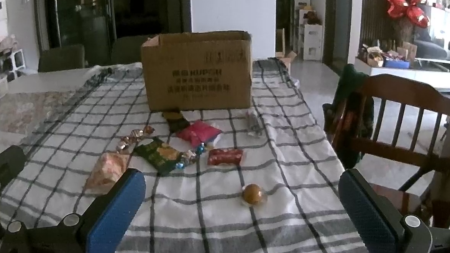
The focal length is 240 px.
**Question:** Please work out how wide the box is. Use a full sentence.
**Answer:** The span of the box from edge to edge is 9.0 inches.

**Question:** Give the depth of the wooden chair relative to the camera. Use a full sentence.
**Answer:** The camera sees the wooden chair at a depth of 19.2 inches.

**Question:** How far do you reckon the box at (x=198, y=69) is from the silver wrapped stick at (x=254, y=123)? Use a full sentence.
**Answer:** The 3D distance between the box and the silver wrapped stick comes to 6.1 inches.

